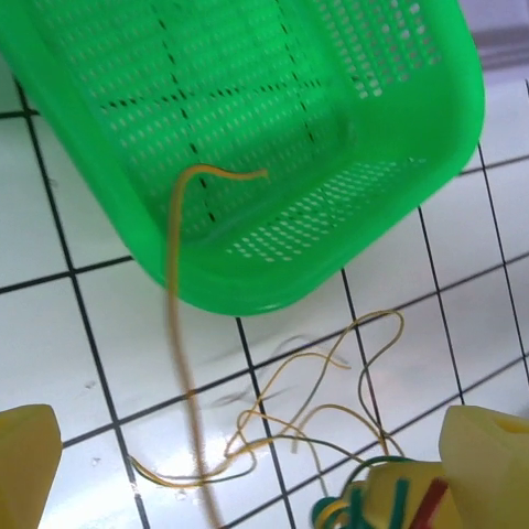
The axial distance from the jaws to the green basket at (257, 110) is 10.8in.
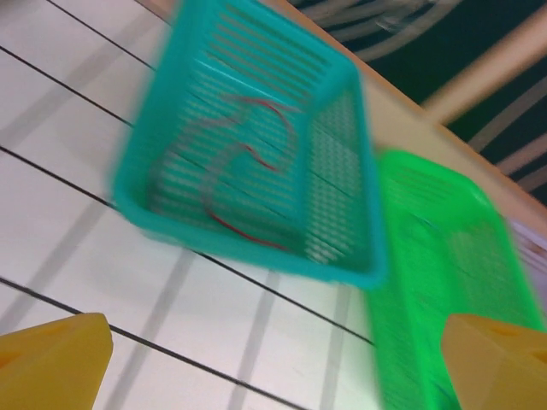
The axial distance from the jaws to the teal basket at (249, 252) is 6.1in.
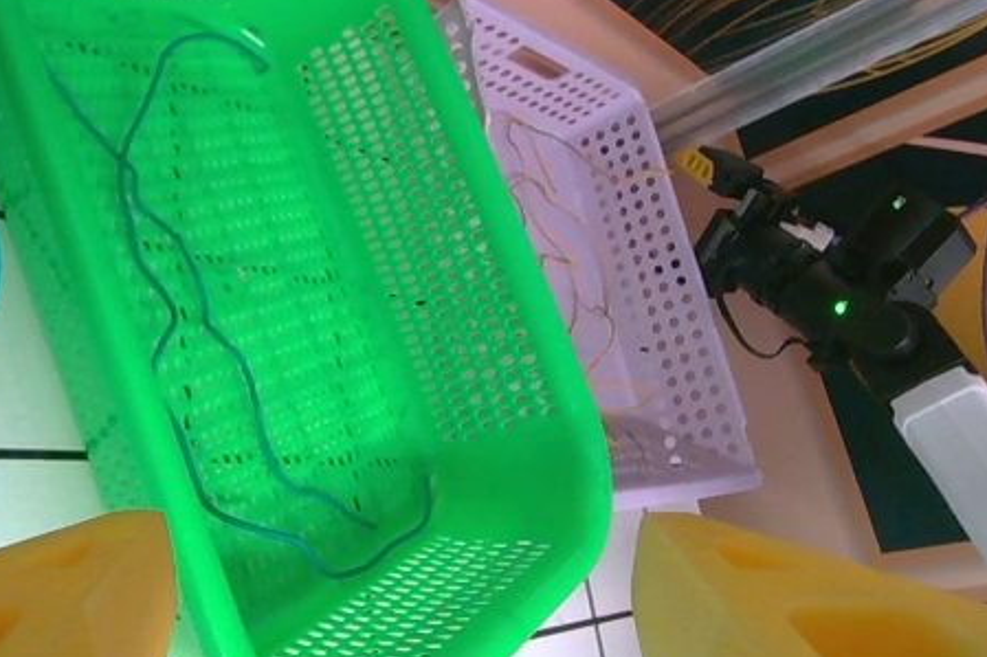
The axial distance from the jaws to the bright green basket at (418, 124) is 15.5in.
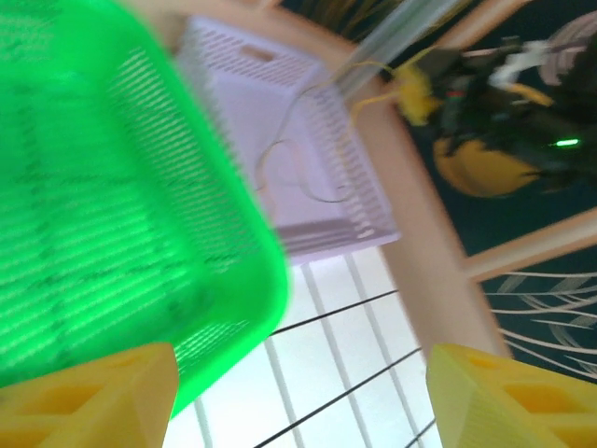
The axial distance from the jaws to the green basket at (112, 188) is 11.2in.
